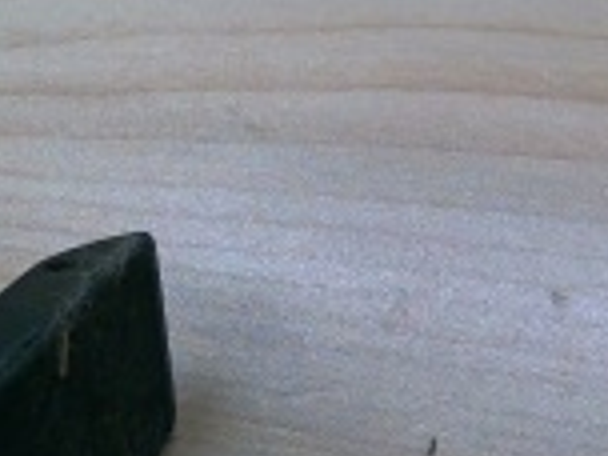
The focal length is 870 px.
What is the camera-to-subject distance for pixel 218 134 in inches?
4.77

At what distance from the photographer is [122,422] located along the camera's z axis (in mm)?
75

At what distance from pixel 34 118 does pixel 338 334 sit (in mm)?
53

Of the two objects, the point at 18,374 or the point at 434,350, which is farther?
the point at 434,350

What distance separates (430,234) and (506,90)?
25mm

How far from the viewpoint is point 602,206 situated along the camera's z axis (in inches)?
4.24

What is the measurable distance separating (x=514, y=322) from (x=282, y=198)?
0.112ft

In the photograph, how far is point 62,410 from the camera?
0.066 metres

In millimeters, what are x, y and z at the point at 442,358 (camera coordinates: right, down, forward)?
(16, 15, 101)

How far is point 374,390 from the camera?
101 mm

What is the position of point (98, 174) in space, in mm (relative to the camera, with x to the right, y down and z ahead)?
(-26, -7, 121)

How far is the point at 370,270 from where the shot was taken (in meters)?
0.108

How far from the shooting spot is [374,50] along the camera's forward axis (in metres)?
0.125

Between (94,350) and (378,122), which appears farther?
(378,122)

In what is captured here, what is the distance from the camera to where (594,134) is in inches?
4.45

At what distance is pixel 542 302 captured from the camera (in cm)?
10.3

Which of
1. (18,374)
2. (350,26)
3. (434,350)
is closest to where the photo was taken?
(18,374)

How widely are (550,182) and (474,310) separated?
21 mm

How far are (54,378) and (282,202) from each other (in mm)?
54

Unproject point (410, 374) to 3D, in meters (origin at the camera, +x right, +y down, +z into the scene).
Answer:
(0.013, 0.017, 0.101)

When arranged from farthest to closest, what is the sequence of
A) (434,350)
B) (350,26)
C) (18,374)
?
1. (350,26)
2. (434,350)
3. (18,374)
